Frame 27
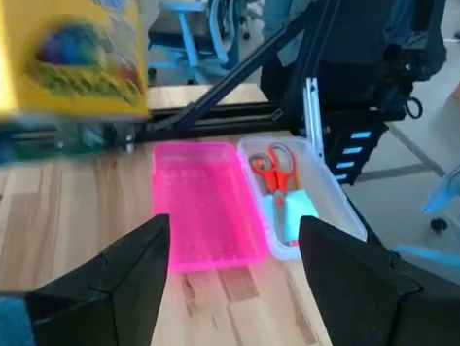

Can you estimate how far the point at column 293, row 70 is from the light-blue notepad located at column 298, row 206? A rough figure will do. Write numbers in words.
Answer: Twenty-six centimetres.
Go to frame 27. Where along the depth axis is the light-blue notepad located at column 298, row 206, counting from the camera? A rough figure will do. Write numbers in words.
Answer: Forty-five centimetres.
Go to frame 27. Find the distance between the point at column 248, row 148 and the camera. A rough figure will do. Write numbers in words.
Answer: Fifty-four centimetres.
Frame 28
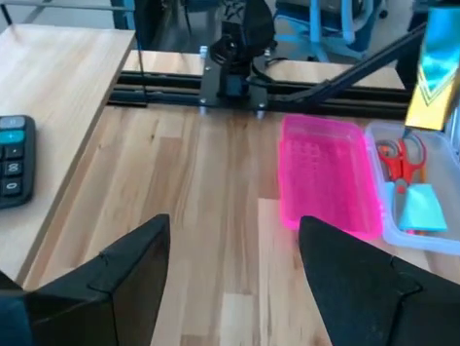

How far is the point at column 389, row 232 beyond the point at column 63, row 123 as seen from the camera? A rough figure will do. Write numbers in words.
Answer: Eight centimetres.
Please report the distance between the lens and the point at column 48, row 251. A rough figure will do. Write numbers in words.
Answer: Forty centimetres.
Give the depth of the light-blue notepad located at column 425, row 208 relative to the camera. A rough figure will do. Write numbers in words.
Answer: Forty-four centimetres.
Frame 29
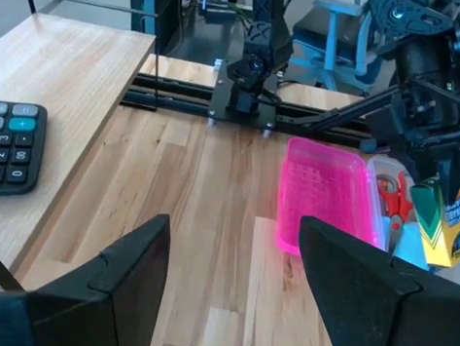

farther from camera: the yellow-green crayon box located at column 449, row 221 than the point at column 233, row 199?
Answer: No.
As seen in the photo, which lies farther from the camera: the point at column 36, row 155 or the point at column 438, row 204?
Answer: The point at column 438, row 204.
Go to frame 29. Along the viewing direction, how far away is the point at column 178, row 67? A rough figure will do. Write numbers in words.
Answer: Seventy-two centimetres.
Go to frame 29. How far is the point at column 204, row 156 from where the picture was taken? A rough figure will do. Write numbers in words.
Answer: Fifty-five centimetres.
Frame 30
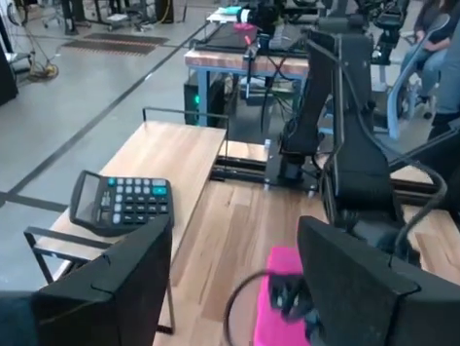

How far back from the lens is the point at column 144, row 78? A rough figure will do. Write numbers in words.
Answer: Four hundred five centimetres.
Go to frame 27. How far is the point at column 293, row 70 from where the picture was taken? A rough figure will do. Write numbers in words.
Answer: Fifty-seven centimetres.
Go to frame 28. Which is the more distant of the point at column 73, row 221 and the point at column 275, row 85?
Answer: The point at column 275, row 85.
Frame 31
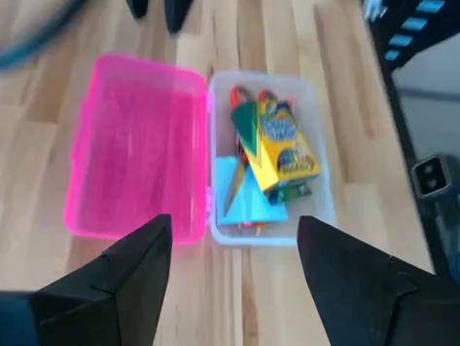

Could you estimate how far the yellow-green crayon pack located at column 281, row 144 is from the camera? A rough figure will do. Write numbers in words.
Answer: Thirty-four centimetres.
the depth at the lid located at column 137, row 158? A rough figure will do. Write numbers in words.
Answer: Thirty-seven centimetres.
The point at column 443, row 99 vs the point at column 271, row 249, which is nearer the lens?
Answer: The point at column 271, row 249.
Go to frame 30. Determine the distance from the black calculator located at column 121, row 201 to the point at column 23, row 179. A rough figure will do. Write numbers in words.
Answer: Two hundred twenty-nine centimetres.
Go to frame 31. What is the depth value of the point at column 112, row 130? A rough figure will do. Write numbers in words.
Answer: Thirty-eight centimetres.
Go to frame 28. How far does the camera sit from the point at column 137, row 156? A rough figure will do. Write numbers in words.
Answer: Fifty-two centimetres.
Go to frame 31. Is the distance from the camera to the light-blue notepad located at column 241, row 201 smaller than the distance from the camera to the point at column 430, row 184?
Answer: Yes.
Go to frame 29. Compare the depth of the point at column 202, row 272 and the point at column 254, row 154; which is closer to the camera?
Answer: The point at column 202, row 272.
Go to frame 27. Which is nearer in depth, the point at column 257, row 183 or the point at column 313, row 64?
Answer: The point at column 257, row 183.
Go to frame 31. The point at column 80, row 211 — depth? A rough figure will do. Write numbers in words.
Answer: Thirty-three centimetres.
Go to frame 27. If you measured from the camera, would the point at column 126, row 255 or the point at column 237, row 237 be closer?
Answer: The point at column 126, row 255.
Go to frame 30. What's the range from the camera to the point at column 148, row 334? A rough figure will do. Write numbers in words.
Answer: Eight centimetres.
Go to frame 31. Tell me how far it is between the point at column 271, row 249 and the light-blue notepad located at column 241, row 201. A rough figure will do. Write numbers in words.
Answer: Seven centimetres.
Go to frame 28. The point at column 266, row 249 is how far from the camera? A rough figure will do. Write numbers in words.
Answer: Forty-two centimetres.
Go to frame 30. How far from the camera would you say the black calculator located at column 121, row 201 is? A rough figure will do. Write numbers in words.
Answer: Forty-eight centimetres.
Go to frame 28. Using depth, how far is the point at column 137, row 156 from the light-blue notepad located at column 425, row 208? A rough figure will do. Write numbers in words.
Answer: Forty-four centimetres.
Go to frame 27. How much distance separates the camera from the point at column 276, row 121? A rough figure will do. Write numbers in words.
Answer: Sixty-three centimetres.
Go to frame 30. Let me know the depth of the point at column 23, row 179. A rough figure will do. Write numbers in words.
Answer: Two hundred twenty-nine centimetres.
